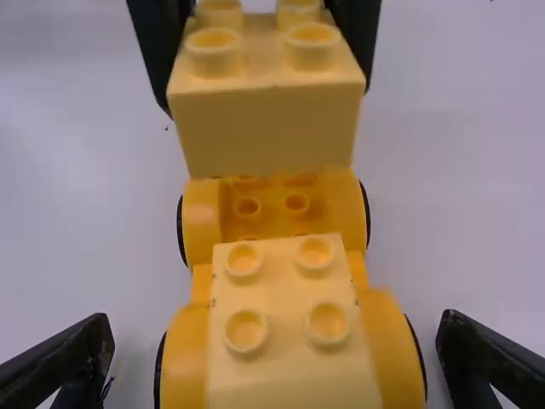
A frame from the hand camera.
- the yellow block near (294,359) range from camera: 2.6 inches
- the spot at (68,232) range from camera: 5.4 inches
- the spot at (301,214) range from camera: 4.2 inches
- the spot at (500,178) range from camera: 5.8 inches
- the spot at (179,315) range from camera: 3.1 inches
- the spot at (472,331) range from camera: 3.1 inches
